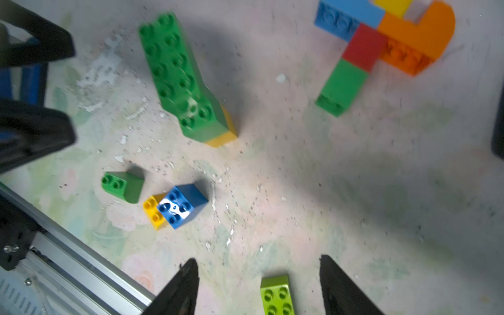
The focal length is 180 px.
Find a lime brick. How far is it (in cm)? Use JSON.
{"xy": [277, 296], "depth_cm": 18.6}
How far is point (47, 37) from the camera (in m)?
0.116
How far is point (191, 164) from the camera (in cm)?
23.2
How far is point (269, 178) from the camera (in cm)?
21.7
